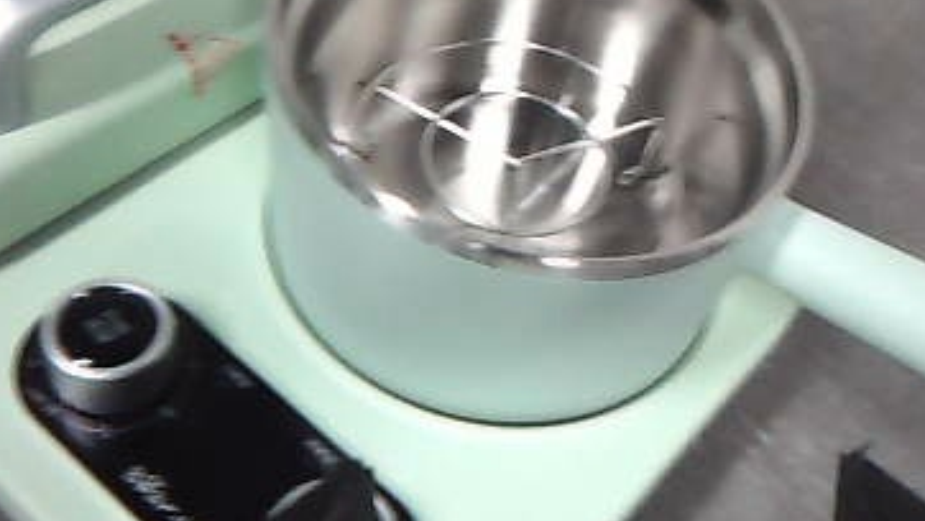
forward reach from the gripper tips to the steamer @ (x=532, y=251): 157 millimeters.
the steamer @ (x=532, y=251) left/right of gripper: Left.
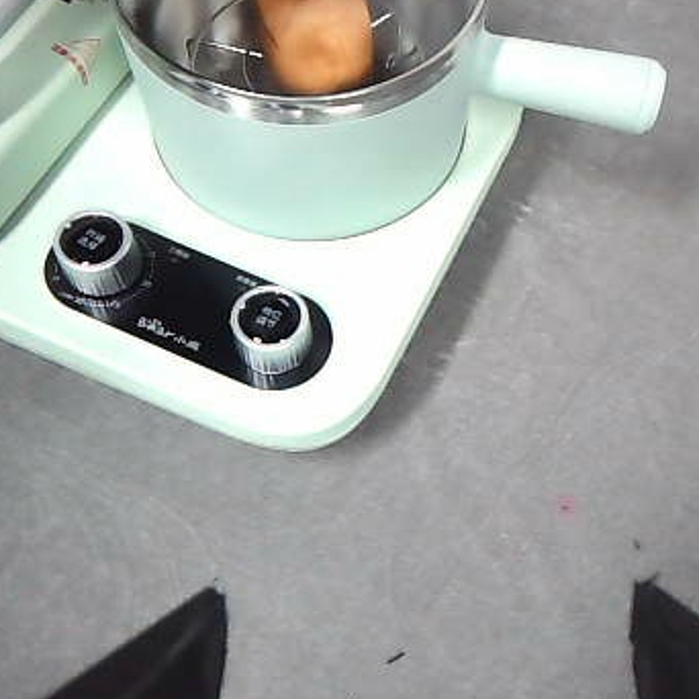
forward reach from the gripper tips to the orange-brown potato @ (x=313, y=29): 310 millimeters.
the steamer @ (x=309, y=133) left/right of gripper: Left.
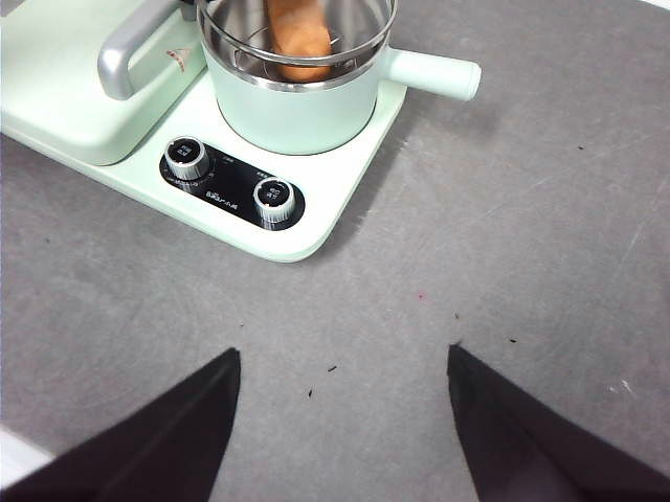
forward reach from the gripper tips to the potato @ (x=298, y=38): 311 millimeters.
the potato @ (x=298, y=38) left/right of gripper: Left.
